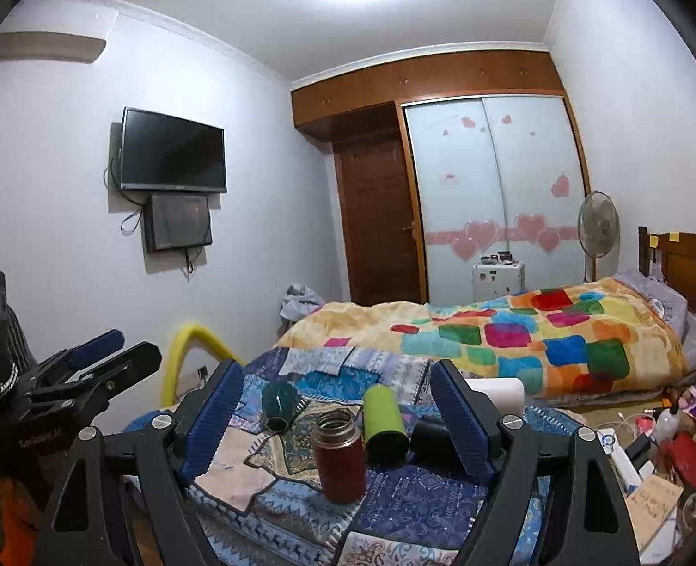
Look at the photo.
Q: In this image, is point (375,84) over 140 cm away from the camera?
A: yes
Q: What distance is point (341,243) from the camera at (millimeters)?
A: That's 3184 mm.
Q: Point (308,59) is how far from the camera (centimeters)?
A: 193.8 cm from the camera.
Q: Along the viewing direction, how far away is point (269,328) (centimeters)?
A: Around 201.2 cm.
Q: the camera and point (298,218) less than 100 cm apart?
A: no
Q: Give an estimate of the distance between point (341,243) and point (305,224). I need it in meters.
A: About 0.687 m.
